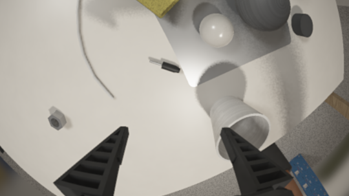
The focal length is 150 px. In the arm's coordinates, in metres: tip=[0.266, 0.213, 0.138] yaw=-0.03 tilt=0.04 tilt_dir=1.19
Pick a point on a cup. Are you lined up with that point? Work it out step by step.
Cup: at (245, 127)
Spot straight below the gripper: (168, 75)
Gap right in the image: about 0.128 m
Gap up in the image: about -0.070 m
Image right, in the arm's axes = (cos(yaw), sin(yaw)) = (cos(-0.03), sin(-0.03)) = (1.000, -0.030)
Image up, in the arm's axes = (-sin(yaw), cos(yaw)) = (0.030, 1.000)
Move = gap right * image right + gap up * image up = 0.128 * (1.000, -0.030) + (-0.070) * (0.030, 1.000) = (0.126, -0.074) m
Target = tip + move = (0.266, 0.213) + (0.126, -0.074) = (0.392, 0.139) m
Length of the move = sqrt(0.126^2 + (-0.074)^2) = 0.146 m
Lined up (within 0.02 m)? 0.146 >= 0.02, so no
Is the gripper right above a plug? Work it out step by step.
Plug: at (167, 66)
Spot straight below the gripper: (168, 75)
Gap right in the image: about -0.003 m
Gap up in the image: about 0.017 m
Image right, in the arm's axes = (cos(yaw), sin(yaw)) = (cos(-0.03), sin(-0.03)) = (1.000, -0.030)
Image up, in the arm's axes = (-sin(yaw), cos(yaw)) = (0.030, 1.000)
Move = gap right * image right + gap up * image up = -0.003 * (1.000, -0.030) + 0.017 * (0.030, 1.000) = (-0.002, 0.017) m
Target = tip + move = (0.266, 0.213) + (-0.002, 0.017) = (0.264, 0.230) m
Length of the move = sqrt((-0.002)^2 + 0.017^2) = 0.017 m
Lined up (within 0.02 m)? 0.017 < 0.02, so yes
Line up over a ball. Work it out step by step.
Ball: at (216, 30)
Spot straight below the gripper: (168, 75)
Gap right in the image: about 0.048 m
Gap up in the image: about 0.068 m
Image right, in the arm's axes = (cos(yaw), sin(yaw)) = (cos(-0.03), sin(-0.03)) = (1.000, -0.030)
Image up, in the arm's axes = (-sin(yaw), cos(yaw)) = (0.030, 1.000)
Move = gap right * image right + gap up * image up = 0.048 * (1.000, -0.030) + 0.068 * (0.030, 1.000) = (0.050, 0.067) m
Target = tip + move = (0.266, 0.213) + (0.050, 0.067) = (0.316, 0.280) m
Length of the move = sqrt(0.050^2 + 0.067^2) = 0.084 m
Lined up already (within 0.02 m)? 0.084 >= 0.02, so no
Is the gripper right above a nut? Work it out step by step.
Nut: at (59, 117)
Spot straight below the gripper: (168, 75)
Gap right in the image: about -0.194 m
Gap up in the image: about -0.070 m
Image right, in the arm's axes = (cos(yaw), sin(yaw)) = (cos(-0.03), sin(-0.03)) = (1.000, -0.030)
Image up, in the arm's axes = (-sin(yaw), cos(yaw)) = (0.030, 1.000)
Move = gap right * image right + gap up * image up = -0.194 * (1.000, -0.030) + (-0.070) * (0.030, 1.000) = (-0.196, -0.064) m
Target = tip + move = (0.266, 0.213) + (-0.196, -0.064) = (0.070, 0.149) m
Length of the move = sqrt((-0.196)^2 + (-0.064)^2) = 0.206 m
Lined up (within 0.02 m)? 0.206 >= 0.02, so no
